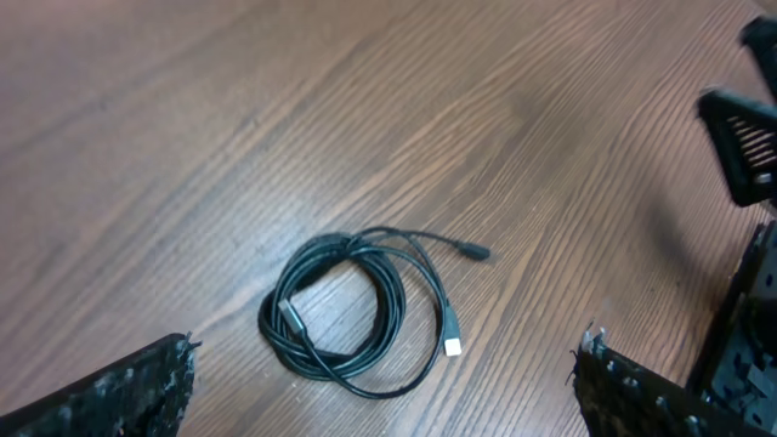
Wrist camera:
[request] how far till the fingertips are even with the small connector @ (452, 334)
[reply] 7.6 inches or so.
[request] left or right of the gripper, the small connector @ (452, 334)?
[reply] Pretty sure it's right.
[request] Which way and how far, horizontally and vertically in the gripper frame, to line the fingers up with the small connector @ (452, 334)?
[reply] Move the gripper 2.2 inches to the right and 6.6 inches down.
